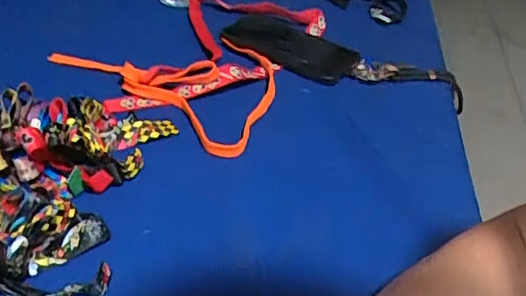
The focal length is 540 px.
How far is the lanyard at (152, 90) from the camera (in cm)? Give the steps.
Opposite edges: (52, 53), (235, 157)
True size ≈ 22.8 cm
Apparent size = √((235 − 52)² + (157 − 53)²) = 210 px
Distance = focal length × true size ÷ apparent size = 540 × 22.8 ÷ 210 = 58.6 cm
